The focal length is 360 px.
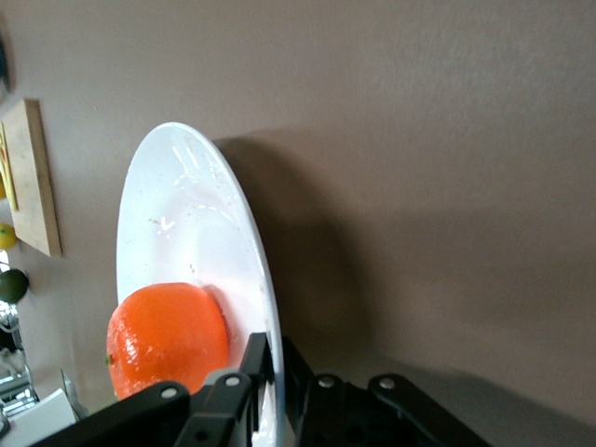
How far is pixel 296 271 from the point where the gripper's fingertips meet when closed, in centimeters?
4.5

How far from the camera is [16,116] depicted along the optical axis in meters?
0.565

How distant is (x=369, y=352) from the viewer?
16.5 centimetres

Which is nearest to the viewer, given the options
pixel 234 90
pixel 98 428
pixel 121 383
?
pixel 98 428

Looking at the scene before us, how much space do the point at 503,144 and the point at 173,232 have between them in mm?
194

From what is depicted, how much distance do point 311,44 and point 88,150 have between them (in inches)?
13.30

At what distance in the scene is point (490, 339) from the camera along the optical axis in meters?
0.126

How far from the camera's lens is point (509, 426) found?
0.412ft

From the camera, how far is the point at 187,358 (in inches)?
7.14

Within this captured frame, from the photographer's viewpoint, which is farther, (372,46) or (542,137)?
(372,46)

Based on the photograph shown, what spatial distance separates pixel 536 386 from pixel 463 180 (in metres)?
0.072

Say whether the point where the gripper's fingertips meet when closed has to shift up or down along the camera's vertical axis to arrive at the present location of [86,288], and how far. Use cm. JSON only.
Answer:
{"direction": "down", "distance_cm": 2.7}

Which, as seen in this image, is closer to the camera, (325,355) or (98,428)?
(98,428)

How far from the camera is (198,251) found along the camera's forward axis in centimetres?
22.3

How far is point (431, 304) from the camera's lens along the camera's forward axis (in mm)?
140

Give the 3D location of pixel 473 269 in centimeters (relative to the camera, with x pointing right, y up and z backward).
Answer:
(6.1, -1.6, -12.7)

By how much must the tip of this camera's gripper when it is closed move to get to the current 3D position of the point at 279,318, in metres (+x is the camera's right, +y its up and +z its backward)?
(-0.001, 0.007, -0.041)

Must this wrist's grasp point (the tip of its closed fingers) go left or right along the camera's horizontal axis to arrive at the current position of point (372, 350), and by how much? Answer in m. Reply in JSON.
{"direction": "right", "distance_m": 0.043}

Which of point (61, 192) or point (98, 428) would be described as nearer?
point (98, 428)

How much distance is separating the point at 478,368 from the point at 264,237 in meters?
0.121

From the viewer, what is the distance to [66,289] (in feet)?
1.912

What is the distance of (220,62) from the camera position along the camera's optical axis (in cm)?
21.0

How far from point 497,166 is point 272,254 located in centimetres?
12.2

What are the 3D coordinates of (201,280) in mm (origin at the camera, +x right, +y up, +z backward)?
(-61, -35, -224)

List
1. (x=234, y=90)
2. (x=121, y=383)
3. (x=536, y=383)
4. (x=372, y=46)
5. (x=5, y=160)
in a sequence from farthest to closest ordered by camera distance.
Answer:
(x=5, y=160) > (x=234, y=90) > (x=121, y=383) > (x=372, y=46) > (x=536, y=383)

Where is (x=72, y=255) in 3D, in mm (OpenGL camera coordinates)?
(-332, -45, -519)

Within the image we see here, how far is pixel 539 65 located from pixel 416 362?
0.114 m
